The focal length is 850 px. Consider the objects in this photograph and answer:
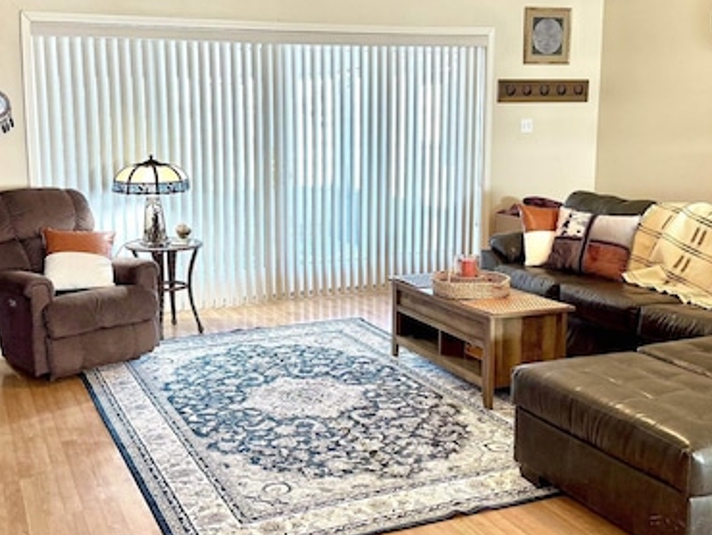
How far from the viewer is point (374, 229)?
665 centimetres

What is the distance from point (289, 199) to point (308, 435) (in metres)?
2.83

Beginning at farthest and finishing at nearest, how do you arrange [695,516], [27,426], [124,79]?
1. [124,79]
2. [27,426]
3. [695,516]

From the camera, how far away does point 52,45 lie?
5306 millimetres

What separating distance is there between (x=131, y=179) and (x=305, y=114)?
1.57 m

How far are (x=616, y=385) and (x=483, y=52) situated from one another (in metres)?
4.26

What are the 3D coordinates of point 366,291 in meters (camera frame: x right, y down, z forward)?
(0.08, 0.18, 6.64)

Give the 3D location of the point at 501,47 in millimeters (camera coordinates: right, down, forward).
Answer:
(1161, -1766, 6795)

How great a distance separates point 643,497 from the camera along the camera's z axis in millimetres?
2757

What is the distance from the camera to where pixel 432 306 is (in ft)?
14.5

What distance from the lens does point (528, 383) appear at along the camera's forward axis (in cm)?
323

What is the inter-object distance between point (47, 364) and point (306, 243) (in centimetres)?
248

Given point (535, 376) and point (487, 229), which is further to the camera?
point (487, 229)

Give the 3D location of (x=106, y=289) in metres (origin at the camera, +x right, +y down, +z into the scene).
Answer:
(-1.34, 0.12, 4.54)

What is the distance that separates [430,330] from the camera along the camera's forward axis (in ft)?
16.1

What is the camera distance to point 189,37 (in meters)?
5.67

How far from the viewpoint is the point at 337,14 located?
20.1 feet

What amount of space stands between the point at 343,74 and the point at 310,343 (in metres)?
2.23

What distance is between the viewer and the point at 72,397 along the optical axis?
4.21m

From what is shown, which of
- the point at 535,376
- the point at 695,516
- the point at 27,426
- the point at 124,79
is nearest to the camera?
the point at 695,516

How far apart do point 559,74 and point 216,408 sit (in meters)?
4.45

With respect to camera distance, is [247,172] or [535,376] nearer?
[535,376]

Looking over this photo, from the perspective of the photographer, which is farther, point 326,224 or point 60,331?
point 326,224
